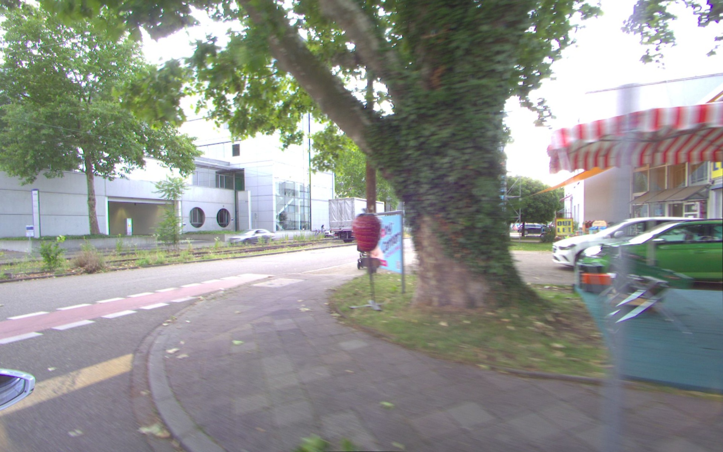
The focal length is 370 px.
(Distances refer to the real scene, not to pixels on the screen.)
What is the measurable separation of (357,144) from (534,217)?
25389 millimetres

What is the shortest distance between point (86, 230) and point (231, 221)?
17.8 metres

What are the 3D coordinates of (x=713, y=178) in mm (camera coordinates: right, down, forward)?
(14383, -2154, 15142)

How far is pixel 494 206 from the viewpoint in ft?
14.8

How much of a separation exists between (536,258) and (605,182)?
993 cm

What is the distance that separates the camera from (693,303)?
5813 mm

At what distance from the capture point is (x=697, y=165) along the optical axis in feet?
19.7

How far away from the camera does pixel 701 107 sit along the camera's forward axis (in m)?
3.34

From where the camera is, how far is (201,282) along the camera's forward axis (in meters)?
10.2

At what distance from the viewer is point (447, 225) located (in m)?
4.81

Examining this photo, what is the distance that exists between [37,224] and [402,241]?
118 ft

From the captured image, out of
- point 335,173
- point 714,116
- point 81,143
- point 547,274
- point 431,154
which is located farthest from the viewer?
point 81,143

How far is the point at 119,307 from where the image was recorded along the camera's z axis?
7095mm

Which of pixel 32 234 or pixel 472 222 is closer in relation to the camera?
pixel 472 222

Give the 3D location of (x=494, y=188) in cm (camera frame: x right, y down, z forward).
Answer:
(148, -47, 411)

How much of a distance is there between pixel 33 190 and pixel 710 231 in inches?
1618

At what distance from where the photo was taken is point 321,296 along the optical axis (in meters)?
7.45

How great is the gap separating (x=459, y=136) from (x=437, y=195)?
2.45 ft

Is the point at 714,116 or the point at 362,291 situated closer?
the point at 714,116

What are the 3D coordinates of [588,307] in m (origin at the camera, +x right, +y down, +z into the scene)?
(3.52, 1.11, 5.74)

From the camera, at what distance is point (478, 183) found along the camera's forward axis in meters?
4.42

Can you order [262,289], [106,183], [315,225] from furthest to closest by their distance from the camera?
1. [315,225]
2. [106,183]
3. [262,289]

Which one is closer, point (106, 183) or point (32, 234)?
point (32, 234)
